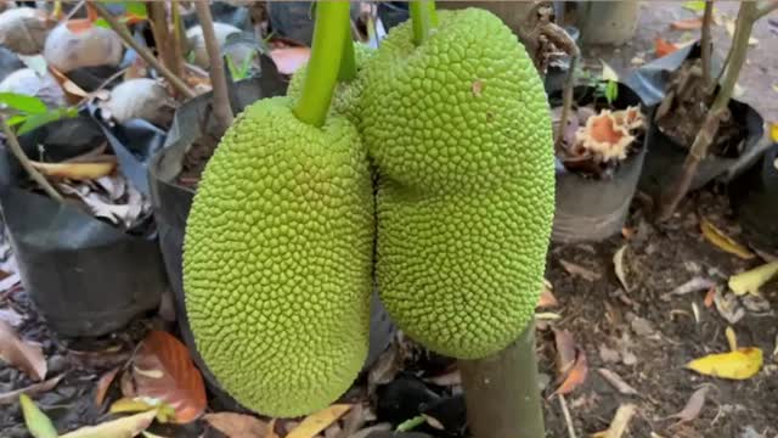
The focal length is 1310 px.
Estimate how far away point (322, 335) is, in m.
1.10
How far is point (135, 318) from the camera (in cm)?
178.6
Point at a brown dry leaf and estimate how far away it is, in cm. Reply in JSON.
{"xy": [169, 375], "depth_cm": 172.8}
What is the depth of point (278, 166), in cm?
105.3
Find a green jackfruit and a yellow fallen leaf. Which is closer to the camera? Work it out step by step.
Green jackfruit: pixel (458, 181), depth ~ 106.1 cm
Yellow fallen leaf: pixel (74, 169), depth ~ 177.4 cm
Depths: 106.1 < 177.4
Closer: green jackfruit
